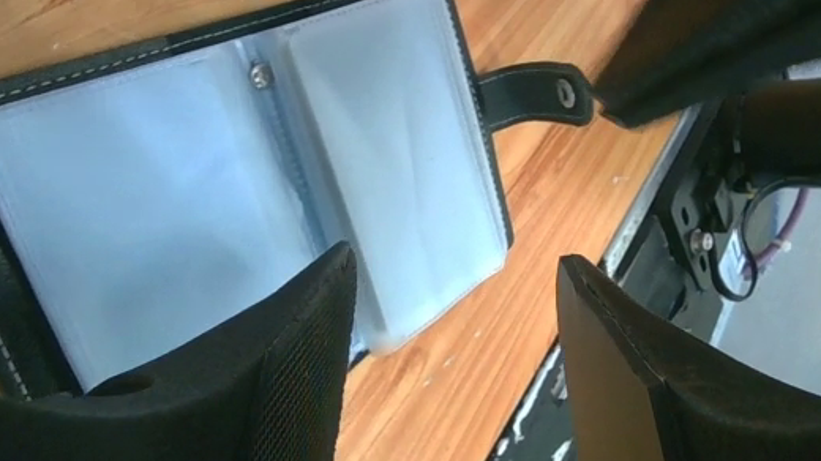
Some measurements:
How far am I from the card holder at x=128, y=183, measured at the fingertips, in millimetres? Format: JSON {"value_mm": 74}
